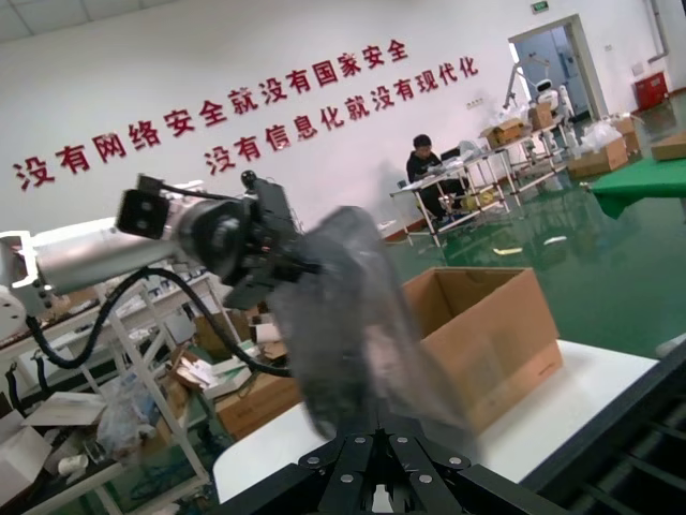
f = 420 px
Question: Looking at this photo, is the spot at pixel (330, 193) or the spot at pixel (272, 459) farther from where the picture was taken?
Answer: spot at pixel (330, 193)

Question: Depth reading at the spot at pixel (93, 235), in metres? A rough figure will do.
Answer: 0.4

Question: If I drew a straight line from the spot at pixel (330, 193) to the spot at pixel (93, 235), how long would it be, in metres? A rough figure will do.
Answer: 4.8

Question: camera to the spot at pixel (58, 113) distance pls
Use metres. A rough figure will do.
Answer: 4.2

